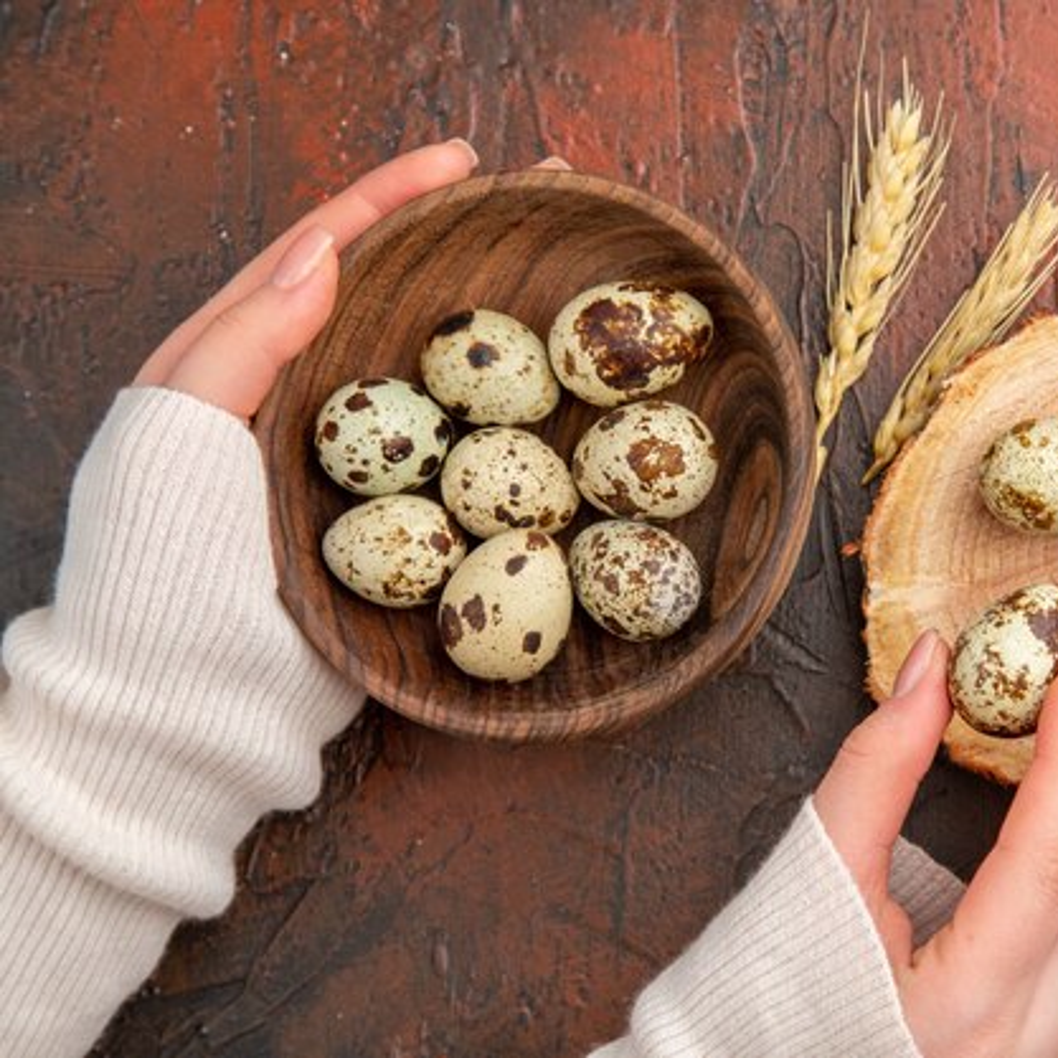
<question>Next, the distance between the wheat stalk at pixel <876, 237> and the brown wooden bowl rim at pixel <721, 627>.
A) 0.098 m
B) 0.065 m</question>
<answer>A) 0.098 m</answer>
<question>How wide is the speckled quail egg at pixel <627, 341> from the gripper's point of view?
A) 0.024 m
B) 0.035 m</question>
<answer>A) 0.024 m</answer>
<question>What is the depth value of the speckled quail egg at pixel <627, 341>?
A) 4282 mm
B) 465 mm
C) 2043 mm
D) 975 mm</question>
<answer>B) 465 mm</answer>
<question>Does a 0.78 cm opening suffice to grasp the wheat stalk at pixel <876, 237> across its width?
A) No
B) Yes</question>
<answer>A) No</answer>
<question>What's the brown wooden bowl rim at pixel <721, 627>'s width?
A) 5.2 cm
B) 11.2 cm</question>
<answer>B) 11.2 cm</answer>
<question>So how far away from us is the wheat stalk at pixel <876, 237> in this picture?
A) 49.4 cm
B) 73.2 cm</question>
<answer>A) 49.4 cm</answer>
